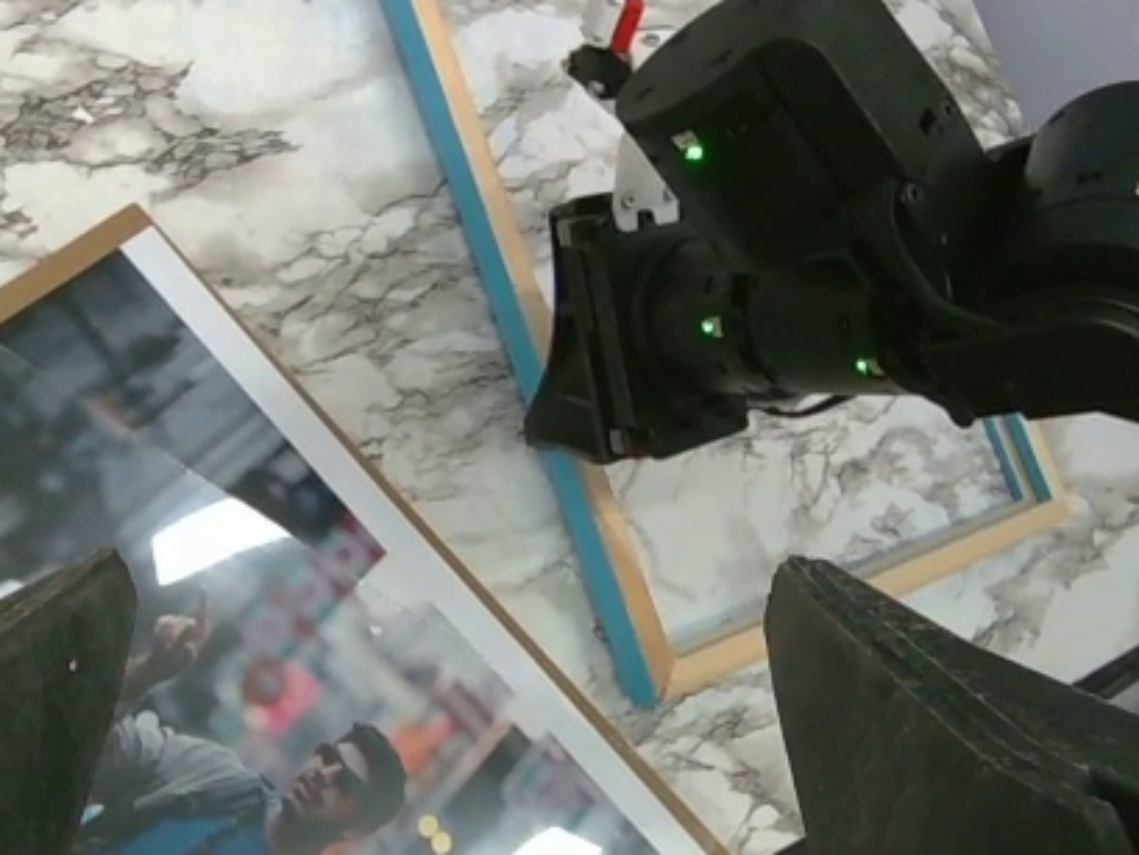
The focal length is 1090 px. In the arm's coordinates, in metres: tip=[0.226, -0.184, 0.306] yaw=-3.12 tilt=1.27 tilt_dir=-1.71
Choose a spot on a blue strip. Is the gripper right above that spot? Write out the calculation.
Blue strip: pixel (396, 4)
Where the gripper would land: (124, 753)
Error right in the image ≈ 0.085 m
Error up in the image ≈ 0.353 m
Image right, in the arm's axes = (cos(yaw), sin(yaw)) = (cos(-3.12), sin(-3.12)) = (-1.000, -0.022)
Image up, in the arm's axes = (-sin(yaw), cos(yaw)) = (0.022, -1.000)
Move = error right · image right + error up · image up = 0.085 · (-1.000, -0.022) + 0.353 · (0.022, -1.000) = (-0.077, -0.355) m
New position = tip + move = (0.226, -0.184) + (-0.077, -0.355) = (0.149, -0.539) m
Length of the move = √((-0.077)² + (-0.355)²) = 0.363 m
Lined up (within 0.02 m)? 0.363 ≥ 0.02, so no
